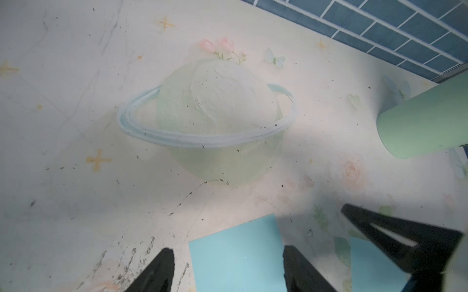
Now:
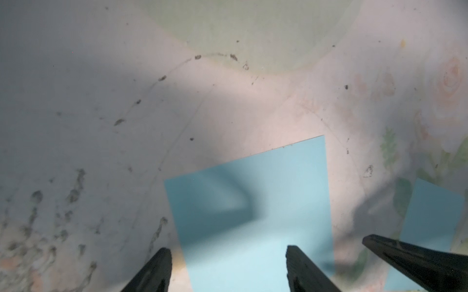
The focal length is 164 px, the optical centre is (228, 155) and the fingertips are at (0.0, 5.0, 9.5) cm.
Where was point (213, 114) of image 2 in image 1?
[213, 206]
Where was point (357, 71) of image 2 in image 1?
[287, 177]
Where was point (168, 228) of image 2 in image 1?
[189, 270]
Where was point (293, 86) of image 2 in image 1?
[252, 189]
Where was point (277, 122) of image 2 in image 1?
[245, 207]
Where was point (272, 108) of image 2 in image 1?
[242, 200]
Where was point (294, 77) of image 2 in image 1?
[252, 185]
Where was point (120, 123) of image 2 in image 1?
[172, 214]
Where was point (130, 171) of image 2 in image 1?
[174, 237]
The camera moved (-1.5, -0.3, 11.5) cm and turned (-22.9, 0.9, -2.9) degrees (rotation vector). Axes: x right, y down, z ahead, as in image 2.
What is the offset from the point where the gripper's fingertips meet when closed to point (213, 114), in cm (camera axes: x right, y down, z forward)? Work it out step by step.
Same point in image 1: (213, 206)
Lens distortion: small, but non-square pixels can throw off triangulation
Estimated depth ≈ 9.6 cm
Right of the camera = (x - centre x) × depth / focal length = (213 - 228) × 9.6 / 164 = -0.9 cm
Down from the camera = (y - centre y) × depth / focal length = (114 - 155) × 9.6 / 164 = -2.4 cm
From the fingertips = (right, down, depth) - fingertips = (-0.9, -2.4, 9.6) - (0.0, 5.0, 9.5) = (-0.9, -7.4, 0.1) cm
Between the fingers? no
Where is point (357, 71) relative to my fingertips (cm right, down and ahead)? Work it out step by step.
Same point in image 1: (287, 177)
Lens distortion: small
Without the rotation = (287, 177) rotated by (22.9, -0.9, 2.9) degrees = (286, 113)
Parallax in x = 286 - 357 = -71 px
Pixels from centre = 286 - 228 = 58 px
Depth = (focal length × move right - pixels from centre × move ahead) / parallax = (164 × (-1.5) - 58 × 11.5) / (-71) = (-246 - 667) / (-71) = -913 / (-71) = 12.9 cm
Right of the camera ≈ 10.2 cm
Down from the camera ≈ -6.3 cm
From the fingertips = (right, down, depth) - fingertips = (10.2, -6.3, 12.9) - (0.0, 5.0, 9.5) = (10.2, -11.3, 3.4) cm
Between the fingers? no
